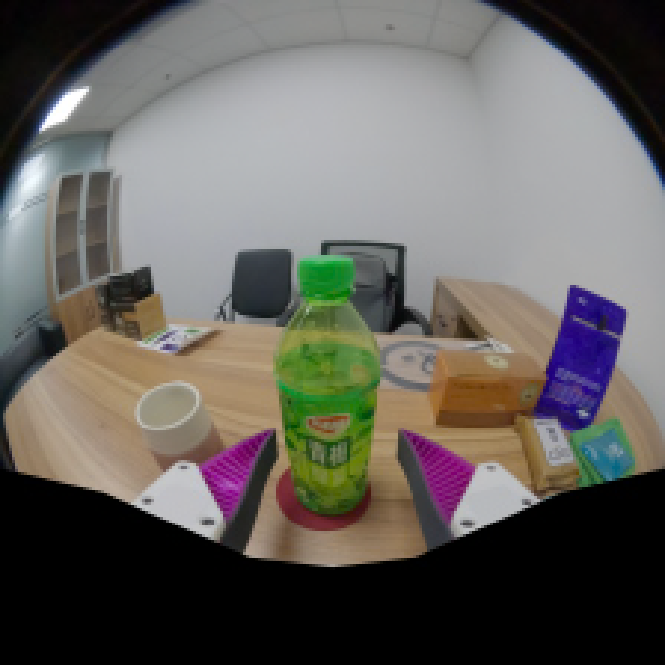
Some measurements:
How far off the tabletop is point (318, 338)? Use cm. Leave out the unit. 16.9
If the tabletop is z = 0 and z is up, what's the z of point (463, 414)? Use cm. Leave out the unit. 2.2
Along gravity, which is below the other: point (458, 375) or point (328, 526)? point (328, 526)
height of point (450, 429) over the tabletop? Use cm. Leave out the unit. 0.0
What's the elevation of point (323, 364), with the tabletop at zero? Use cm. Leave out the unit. 15.7
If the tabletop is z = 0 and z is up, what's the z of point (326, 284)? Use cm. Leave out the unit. 19.4
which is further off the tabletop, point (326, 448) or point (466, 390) point (326, 448)
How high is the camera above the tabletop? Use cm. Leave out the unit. 22.2
